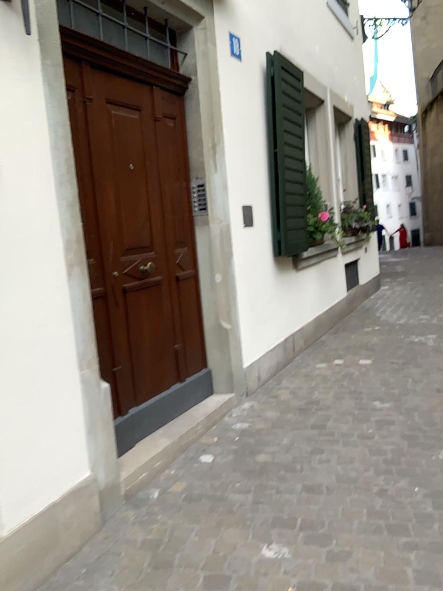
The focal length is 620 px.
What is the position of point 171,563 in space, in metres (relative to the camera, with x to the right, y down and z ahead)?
(-0.18, 0.95, 2.21)

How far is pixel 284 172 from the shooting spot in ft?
15.9

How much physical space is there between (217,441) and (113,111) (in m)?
1.79

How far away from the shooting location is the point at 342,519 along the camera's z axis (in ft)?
8.03

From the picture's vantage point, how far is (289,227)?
193 inches

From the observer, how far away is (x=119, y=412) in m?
2.97

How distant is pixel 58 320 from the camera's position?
2.38 metres

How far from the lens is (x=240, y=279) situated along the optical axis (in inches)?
161

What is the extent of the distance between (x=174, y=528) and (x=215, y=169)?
2233 millimetres

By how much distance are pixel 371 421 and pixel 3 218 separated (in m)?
2.32

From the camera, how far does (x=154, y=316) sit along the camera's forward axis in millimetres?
3423

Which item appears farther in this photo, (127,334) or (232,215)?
(232,215)

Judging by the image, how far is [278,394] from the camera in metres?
4.07

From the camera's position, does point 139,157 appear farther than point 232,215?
No

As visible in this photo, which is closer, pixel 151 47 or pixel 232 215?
pixel 151 47

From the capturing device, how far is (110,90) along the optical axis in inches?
121

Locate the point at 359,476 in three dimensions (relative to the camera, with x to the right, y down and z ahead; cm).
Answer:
(62, 81, 282)

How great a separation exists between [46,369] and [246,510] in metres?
1.00

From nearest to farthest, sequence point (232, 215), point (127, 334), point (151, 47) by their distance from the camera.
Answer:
point (127, 334) → point (151, 47) → point (232, 215)

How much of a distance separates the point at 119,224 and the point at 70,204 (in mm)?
668

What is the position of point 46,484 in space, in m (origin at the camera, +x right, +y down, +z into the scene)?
(-0.64, 0.69, 2.26)

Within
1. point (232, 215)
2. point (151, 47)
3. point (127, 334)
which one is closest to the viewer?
point (127, 334)

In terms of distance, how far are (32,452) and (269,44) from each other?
12.3 ft
